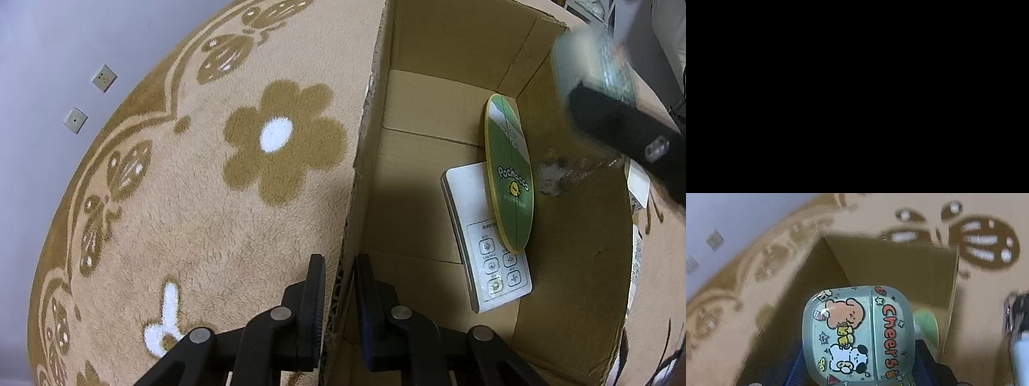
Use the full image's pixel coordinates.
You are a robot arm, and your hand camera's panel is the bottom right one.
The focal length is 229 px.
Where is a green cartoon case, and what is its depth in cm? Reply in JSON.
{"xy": [857, 335], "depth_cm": 9.9}
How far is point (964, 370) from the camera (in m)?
0.213
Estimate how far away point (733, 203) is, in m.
1.015
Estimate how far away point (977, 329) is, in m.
0.233
